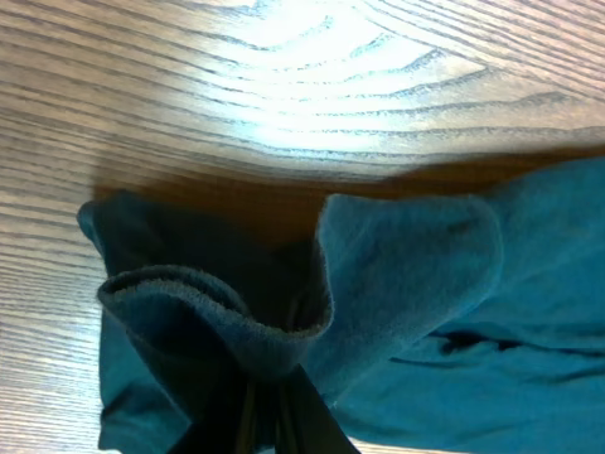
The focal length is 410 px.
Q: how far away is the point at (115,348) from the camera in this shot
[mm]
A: 224 millimeters
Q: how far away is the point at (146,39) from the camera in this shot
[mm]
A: 185 millimeters
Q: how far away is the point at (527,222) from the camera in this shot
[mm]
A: 247 millimeters
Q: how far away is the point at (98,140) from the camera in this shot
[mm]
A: 193 millimeters
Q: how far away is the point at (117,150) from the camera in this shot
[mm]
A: 196 millimeters
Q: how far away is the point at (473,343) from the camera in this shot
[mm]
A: 280 millimeters
